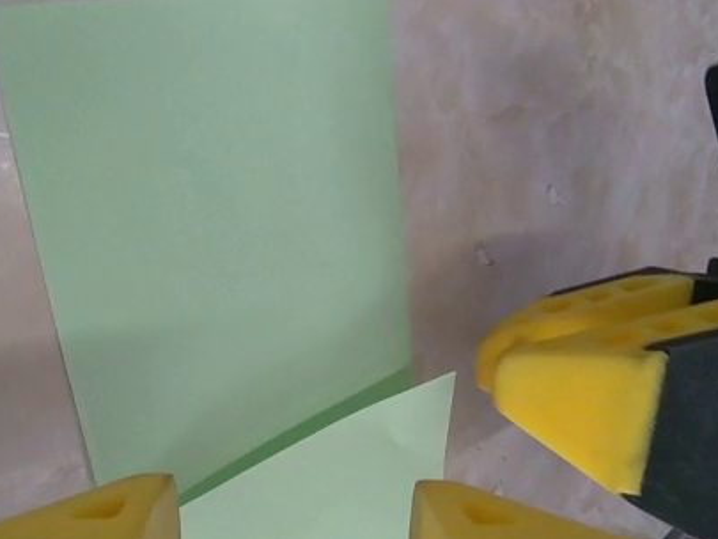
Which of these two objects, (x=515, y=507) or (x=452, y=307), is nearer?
(x=515, y=507)

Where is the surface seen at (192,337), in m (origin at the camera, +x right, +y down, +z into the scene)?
(-0.035, 0.014, 0.143)

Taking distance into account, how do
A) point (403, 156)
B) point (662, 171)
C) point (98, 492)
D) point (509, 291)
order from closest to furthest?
point (98, 492), point (403, 156), point (509, 291), point (662, 171)

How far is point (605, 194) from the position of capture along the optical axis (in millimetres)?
304

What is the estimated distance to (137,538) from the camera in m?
0.072

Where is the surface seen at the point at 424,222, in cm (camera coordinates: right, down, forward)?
(1.8, -1.3, 20.3)

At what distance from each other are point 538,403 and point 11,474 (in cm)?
11.8

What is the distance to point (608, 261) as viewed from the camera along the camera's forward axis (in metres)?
0.318

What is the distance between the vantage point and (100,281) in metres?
0.124

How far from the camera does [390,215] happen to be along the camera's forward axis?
19.0 cm

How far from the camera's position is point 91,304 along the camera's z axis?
4.87 inches

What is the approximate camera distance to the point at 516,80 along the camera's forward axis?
0.233m

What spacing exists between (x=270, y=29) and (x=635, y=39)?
8.39 inches

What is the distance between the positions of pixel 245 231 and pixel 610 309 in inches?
4.17

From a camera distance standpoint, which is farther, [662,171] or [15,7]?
[662,171]

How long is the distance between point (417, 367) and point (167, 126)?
112 mm

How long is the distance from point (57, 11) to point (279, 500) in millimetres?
121

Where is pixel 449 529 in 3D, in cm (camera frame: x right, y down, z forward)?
(1.0, 2.8, 7.8)

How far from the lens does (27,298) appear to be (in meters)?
0.114

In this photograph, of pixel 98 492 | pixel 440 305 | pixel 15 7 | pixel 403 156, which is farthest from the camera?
pixel 440 305

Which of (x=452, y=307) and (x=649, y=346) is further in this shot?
(x=452, y=307)

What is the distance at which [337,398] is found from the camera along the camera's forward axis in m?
0.183

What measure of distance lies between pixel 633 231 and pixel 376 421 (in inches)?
7.67
